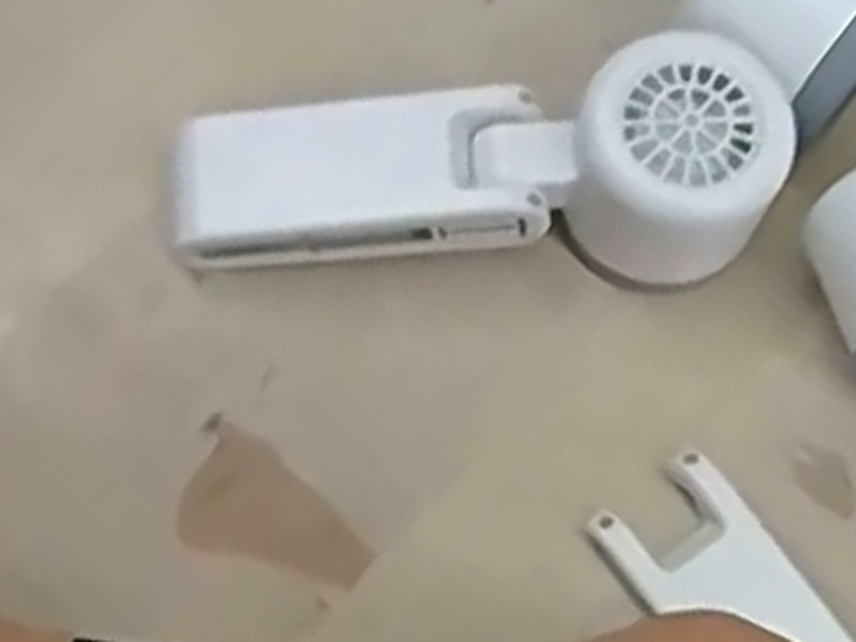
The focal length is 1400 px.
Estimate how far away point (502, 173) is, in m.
0.37
